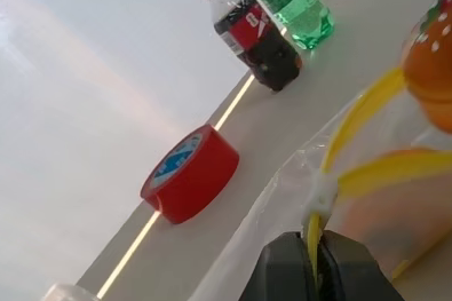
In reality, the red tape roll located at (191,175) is 10.3 centimeters wide.
